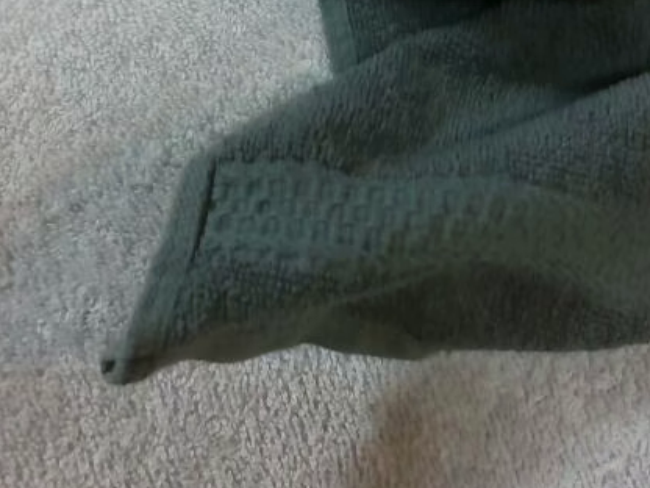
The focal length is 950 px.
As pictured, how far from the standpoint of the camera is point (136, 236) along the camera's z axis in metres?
0.266

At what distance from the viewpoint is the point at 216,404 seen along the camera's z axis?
256mm

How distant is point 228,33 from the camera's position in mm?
272

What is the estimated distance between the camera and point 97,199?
0.268 m

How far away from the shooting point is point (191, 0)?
10.79 inches

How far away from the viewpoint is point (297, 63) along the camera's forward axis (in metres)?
0.271

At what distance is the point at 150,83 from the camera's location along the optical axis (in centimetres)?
27.1

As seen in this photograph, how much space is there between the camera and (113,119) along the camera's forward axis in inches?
10.62
